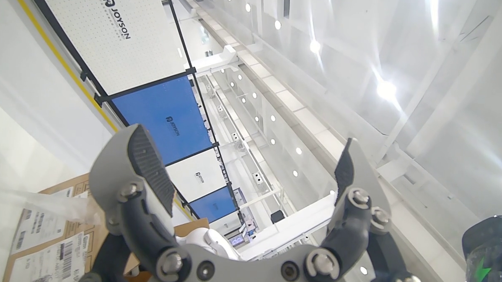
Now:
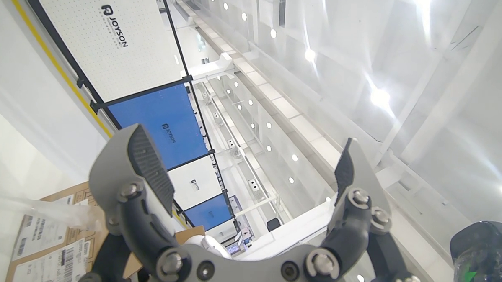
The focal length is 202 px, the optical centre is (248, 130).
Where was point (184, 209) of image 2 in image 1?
[189, 201]
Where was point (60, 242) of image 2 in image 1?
[59, 235]
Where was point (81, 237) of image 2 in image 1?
[81, 230]
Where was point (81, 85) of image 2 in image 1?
[85, 78]
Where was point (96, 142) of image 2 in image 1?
[101, 135]
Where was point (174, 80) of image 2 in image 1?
[177, 72]
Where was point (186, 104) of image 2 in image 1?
[190, 97]
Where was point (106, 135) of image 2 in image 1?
[111, 128]
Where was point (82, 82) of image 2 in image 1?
[86, 75]
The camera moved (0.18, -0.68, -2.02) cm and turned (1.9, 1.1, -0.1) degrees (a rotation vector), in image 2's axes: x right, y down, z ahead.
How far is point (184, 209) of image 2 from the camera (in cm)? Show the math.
Same point in image 1: (189, 201)
Lens distortion: small
Without the rotation = (189, 201) rotated by (-1.9, -1.1, 0.1) degrees = (184, 209)
Disparity in x = 184 - 184 = 0 px, too small to triangulate
Estimated depth: about 434.0 cm
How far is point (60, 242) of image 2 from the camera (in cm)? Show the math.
Same point in image 1: (59, 235)
Lens distortion: too large to triangulate
Estimated depth: about 30.4 cm
